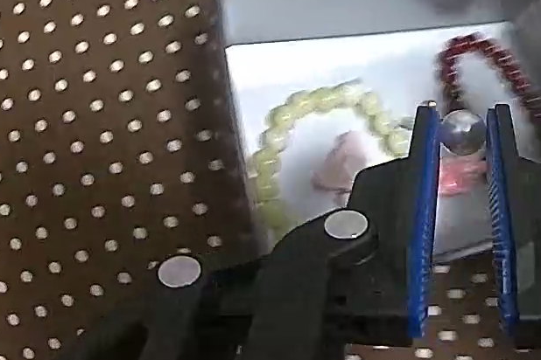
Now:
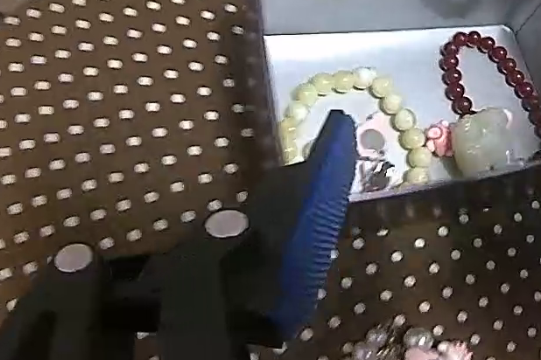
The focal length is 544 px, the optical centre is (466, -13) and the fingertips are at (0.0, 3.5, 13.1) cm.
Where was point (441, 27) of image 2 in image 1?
[437, 28]
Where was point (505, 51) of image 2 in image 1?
[508, 56]
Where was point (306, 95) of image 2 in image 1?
[284, 119]
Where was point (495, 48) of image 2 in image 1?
[497, 53]
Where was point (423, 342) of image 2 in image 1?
out of view
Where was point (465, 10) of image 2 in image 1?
[463, 7]
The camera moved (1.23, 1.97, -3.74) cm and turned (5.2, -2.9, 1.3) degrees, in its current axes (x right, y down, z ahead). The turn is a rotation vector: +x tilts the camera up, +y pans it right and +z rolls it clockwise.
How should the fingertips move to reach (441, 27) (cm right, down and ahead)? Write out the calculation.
In image 1: (437, 28)
Lens distortion: small
With the camera's turn undone = (437, 28) rotated by (-5.2, 2.9, -1.3) degrees = (466, 78)
Parallax in y = 78 - 27 = 51 px
Pixels from centre = 78 - (-13) = 91 px
Depth = (focal length * move down - pixels from centre * move ahead) / parallax = (544 * 1.97 - 91 * (-3.74)) / 51 = (1071.68 - (-340.34)) / 51 = 1412.02 / 51 = 27.7 cm
Right of the camera = (x - centre x) * depth / focal length = (441 - 466) * 27.7 / 544 = -1.3 cm
Down from the camera = (y - centre y) * depth / focal length = (27 - (-13)) * 27.7 / 544 = 2.0 cm
Offset = (right, down, depth) - fingertips = (-1.3, 2.0, 27.7) - (0.0, 3.5, 13.1) = (-1.3, -1.5, 14.6) cm
Between the fingers? no
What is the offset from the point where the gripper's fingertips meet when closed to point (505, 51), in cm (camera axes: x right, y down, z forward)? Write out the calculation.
In image 1: (508, 56)
Lens distortion: small
With the camera's turn undone = (508, 56) rotated by (-5.2, 2.9, -1.3) degrees = (539, 106)
Parallax in y = 106 - 51 = 55 px
Pixels from centre = 106 - (-13) = 119 px
Depth = (focal length * move down - pixels from centre * move ahead) / parallax = (544 * 1.97 - 119 * (-3.74)) / 55 = (1071.68 - (-445.06)) / 55 = 1516.74 / 55 = 27.6 cm
Right of the camera = (x - centre x) * depth / focal length = (505 - 466) * 27.6 / 544 = 2.0 cm
Down from the camera = (y - centre y) * depth / focal length = (51 - (-13)) * 27.6 / 544 = 3.2 cm
Offset = (right, down, depth) - fingertips = (2.0, 3.2, 27.6) - (0.0, 3.5, 13.1) = (2.0, -0.3, 14.5) cm
Between the fingers? no
